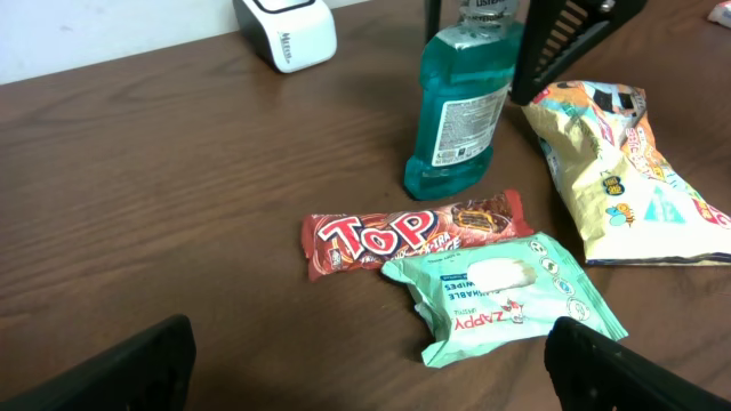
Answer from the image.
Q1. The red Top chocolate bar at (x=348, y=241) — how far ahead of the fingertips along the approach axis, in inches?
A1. 5.8 in from the fingertips.

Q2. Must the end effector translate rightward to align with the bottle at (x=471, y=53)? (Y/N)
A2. Y

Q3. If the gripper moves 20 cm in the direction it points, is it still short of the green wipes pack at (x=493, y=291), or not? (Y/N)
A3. N

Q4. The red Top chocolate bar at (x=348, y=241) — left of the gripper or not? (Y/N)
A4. Y

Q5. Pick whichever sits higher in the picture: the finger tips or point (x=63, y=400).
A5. In the picture, the finger tips appear higher than point (x=63, y=400).

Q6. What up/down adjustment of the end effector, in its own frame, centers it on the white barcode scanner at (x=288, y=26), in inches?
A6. You'd move 2.8 in up.

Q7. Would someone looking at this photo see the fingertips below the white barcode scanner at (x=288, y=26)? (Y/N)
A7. Y.

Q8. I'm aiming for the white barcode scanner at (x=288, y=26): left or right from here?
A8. It's left for the white barcode scanner at (x=288, y=26).

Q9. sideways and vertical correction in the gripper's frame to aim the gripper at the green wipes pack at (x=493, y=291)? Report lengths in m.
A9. To line the gripper up with the green wipes pack at (x=493, y=291) in its own frame, it should move 0.074 m to the right and 0.068 m down.

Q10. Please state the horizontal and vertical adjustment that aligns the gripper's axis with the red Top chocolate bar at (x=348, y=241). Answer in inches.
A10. It's 0.5 in to the left and 2.4 in down.

